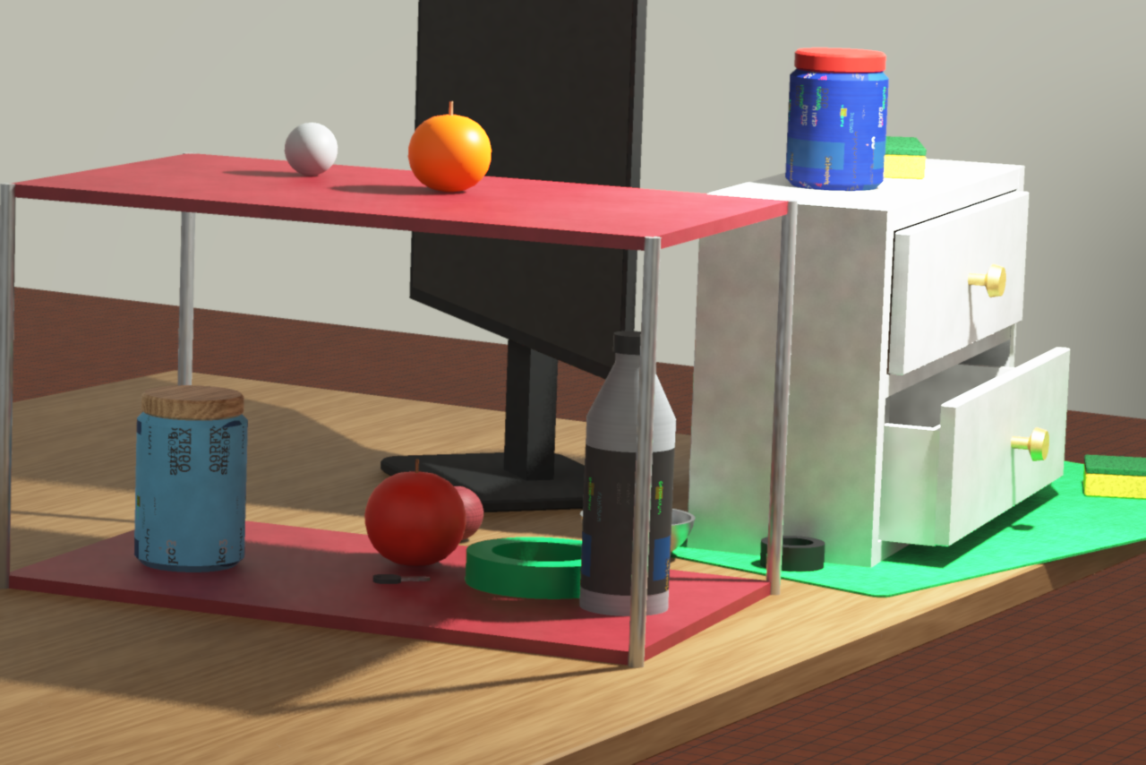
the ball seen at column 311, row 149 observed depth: 3.10 meters
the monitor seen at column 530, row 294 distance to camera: 3.46 meters
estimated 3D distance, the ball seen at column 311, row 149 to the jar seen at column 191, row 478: 0.26 meters
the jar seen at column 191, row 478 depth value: 3.06 meters
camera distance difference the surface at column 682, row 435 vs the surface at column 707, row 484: 0.56 meters
